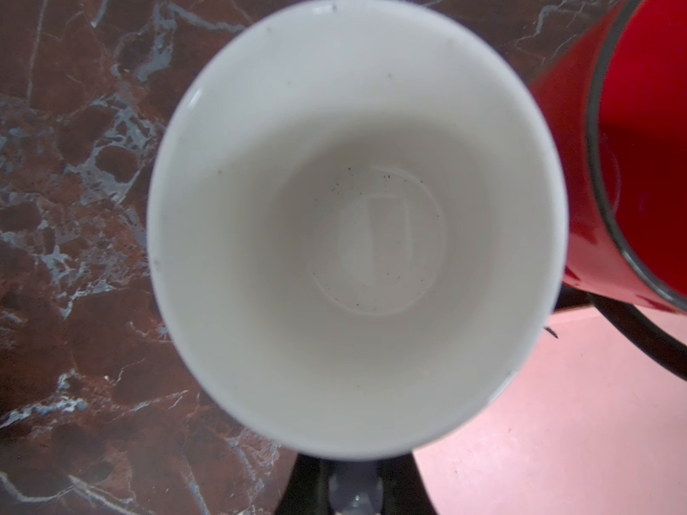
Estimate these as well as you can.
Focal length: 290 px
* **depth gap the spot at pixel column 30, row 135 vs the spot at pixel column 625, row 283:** 8.5 cm
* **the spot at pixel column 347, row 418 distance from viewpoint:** 6.7 cm
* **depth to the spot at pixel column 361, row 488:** 6.3 cm
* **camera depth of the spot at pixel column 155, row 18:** 14.9 cm
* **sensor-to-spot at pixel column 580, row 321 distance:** 14.5 cm
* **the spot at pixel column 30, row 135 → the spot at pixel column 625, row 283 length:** 25.1 cm
